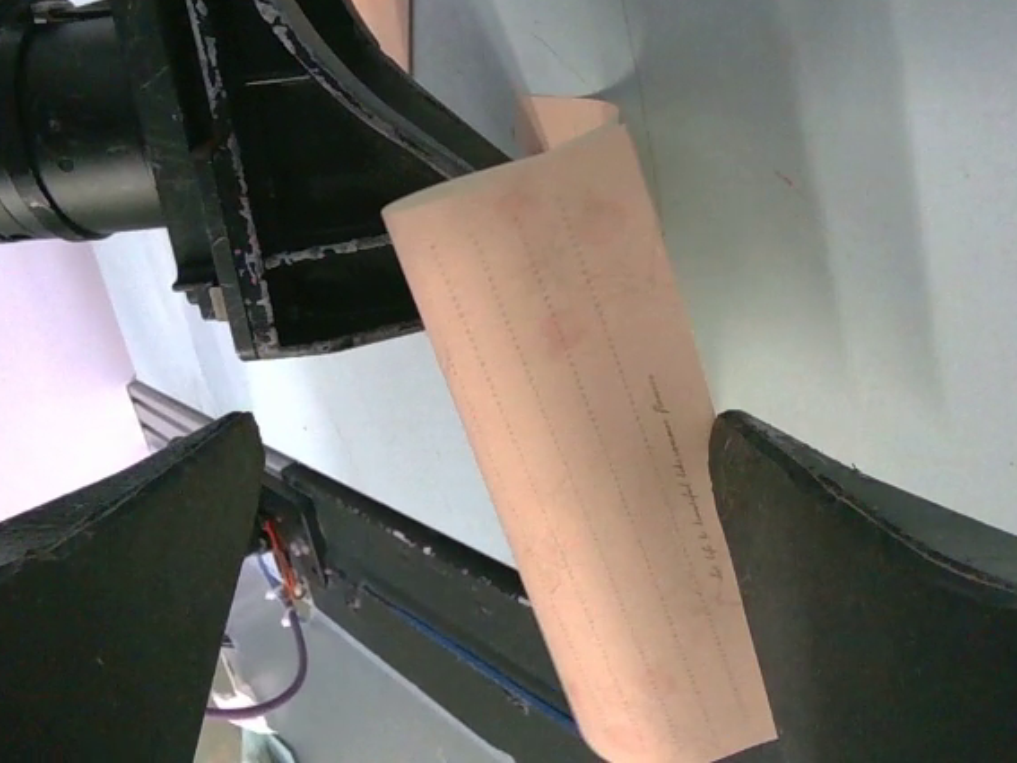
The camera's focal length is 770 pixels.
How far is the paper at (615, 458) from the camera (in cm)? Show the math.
True size ≈ 4.3 cm
Opposite edges: (494, 502), (711, 425)
Apparent size = √((711 − 494)² + (502 − 425)²) = 230 px
Depth = focal length × true size ÷ apparent size = 770 × 4.3 ÷ 230 = 14.4 cm
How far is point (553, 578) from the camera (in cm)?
14.9
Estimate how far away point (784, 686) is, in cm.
11.3
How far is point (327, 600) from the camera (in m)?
0.553
